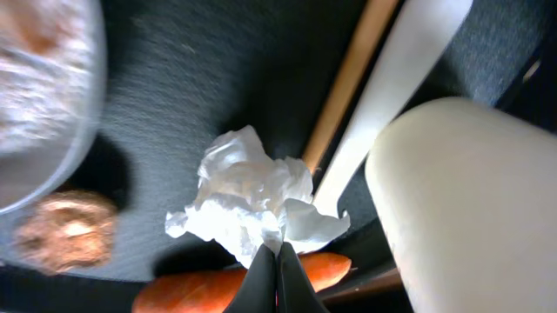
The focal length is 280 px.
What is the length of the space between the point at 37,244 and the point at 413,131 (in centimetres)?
16.1

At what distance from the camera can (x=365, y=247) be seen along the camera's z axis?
17.3 centimetres

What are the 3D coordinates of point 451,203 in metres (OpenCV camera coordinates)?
(0.048, 0.013, 0.078)

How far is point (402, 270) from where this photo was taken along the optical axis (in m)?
0.093

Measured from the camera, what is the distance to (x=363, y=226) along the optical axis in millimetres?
168

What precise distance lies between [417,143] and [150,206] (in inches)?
5.02

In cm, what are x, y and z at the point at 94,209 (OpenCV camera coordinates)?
(-7.9, 2.3, 12.0)

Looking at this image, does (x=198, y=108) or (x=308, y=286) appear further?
(x=198, y=108)

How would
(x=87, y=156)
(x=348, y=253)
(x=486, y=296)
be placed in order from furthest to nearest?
(x=348, y=253)
(x=87, y=156)
(x=486, y=296)

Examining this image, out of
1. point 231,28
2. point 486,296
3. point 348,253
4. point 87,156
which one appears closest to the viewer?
point 486,296

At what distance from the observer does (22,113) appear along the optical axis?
10.2cm

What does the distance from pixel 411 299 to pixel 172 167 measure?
0.108 metres

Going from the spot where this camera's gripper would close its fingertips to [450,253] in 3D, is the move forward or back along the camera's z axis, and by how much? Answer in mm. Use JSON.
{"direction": "back", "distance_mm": 23}

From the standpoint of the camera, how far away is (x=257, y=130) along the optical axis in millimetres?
121

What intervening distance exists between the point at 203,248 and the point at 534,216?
6.07 inches

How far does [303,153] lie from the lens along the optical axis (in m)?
0.131

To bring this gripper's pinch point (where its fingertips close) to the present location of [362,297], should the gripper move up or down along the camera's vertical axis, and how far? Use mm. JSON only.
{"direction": "down", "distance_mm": 83}

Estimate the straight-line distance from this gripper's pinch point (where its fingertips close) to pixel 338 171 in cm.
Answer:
5.3

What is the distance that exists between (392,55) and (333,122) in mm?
32

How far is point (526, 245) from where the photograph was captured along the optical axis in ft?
0.198

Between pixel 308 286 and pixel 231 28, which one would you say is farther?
pixel 231 28

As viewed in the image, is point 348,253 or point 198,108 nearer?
point 198,108

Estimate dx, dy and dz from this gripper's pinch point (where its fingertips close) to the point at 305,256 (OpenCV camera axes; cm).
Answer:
(1.7, 2.5, 7.1)

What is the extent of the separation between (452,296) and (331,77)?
0.260 feet

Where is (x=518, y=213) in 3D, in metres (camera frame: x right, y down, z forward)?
(0.056, 0.013, 0.065)

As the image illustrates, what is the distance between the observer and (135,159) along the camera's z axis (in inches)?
4.96

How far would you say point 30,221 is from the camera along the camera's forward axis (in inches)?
4.50
